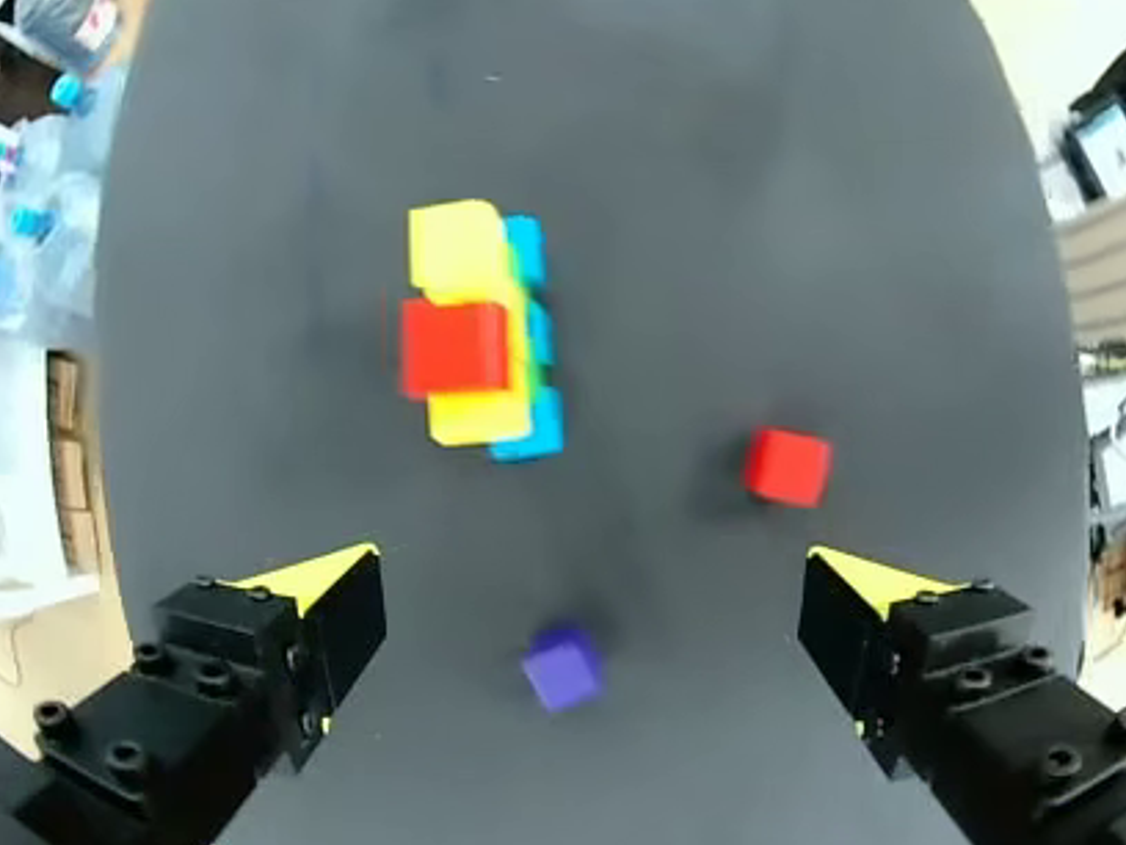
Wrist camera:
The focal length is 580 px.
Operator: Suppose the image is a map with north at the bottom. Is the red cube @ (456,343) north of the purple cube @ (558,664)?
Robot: No
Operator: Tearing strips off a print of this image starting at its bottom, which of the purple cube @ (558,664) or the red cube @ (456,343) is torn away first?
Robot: The purple cube
